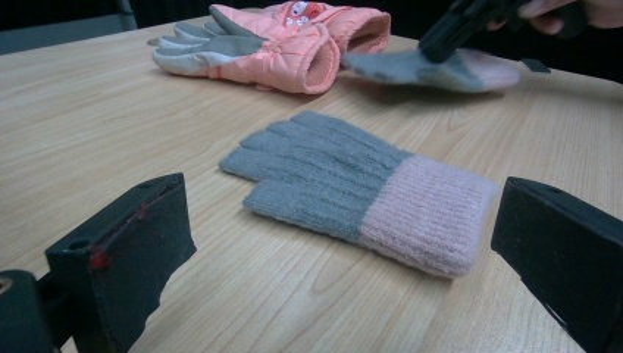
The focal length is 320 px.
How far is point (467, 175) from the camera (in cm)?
17.8
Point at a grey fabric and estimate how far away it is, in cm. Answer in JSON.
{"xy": [321, 165], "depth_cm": 19.5}
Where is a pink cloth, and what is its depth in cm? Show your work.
Location: (425, 218)
Endpoints: (377, 198), (480, 232)
Size in the image = sqrt((480 - 377)**2 + (232 - 198)**2) = 108 px
Real size ~ 4.9 cm
Distance from the camera = focal length * real size / size in the image = 320 * 4.9 / 108 = 14.5 cm
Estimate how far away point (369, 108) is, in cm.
28.7
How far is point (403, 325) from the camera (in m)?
0.128
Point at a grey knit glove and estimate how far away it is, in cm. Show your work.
Location: (344, 187)
Endpoints: (241, 146), (481, 230)
Size in the image = sqrt((481 - 241)**2 + (230 - 146)**2) = 254 px
Real size ~ 15.0 cm
Distance from the camera = focal length * real size / size in the image = 320 * 15.0 / 254 = 18.9 cm
